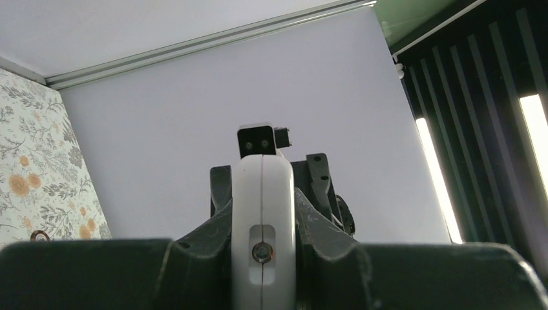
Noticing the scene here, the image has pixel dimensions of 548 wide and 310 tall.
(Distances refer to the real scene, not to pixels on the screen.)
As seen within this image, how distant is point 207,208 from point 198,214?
0.029m

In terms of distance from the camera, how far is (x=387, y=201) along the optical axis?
33.24 inches

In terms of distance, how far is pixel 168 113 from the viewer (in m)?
0.772

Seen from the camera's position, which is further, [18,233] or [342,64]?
[342,64]

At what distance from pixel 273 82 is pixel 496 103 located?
67.89 inches

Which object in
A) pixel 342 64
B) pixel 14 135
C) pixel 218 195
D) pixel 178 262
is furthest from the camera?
pixel 342 64

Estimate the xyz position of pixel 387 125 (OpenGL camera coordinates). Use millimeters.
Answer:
(342, 99, -846)

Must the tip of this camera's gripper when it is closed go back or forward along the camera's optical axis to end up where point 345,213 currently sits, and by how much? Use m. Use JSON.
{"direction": "forward", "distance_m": 0.201}

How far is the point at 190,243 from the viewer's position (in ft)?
0.241

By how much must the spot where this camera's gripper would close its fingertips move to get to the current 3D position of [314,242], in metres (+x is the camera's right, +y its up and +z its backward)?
(0.013, -0.004, 0.074)

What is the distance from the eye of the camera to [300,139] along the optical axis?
818 millimetres

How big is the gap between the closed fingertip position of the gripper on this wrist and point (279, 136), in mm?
176

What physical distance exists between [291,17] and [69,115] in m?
0.664

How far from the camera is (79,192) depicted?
0.641m

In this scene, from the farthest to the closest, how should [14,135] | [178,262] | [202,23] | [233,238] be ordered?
1. [202,23]
2. [14,135]
3. [233,238]
4. [178,262]

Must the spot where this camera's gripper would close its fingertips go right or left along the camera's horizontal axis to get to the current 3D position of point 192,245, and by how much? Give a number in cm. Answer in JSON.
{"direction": "left", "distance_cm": 1.9}

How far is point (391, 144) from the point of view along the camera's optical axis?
847 mm

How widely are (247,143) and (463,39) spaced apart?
2.204m

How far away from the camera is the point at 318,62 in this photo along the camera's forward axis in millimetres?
826

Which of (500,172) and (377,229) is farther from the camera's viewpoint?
(500,172)

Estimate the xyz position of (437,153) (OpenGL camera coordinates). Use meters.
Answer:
(1.387, 0.039, -2.365)

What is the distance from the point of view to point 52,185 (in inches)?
21.92

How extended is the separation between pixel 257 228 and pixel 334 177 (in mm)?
780

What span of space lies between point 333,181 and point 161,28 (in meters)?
0.608

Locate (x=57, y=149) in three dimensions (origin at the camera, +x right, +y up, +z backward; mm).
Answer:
(-487, 19, -615)

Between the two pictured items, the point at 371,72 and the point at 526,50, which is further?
the point at 526,50

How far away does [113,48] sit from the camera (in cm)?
67.3
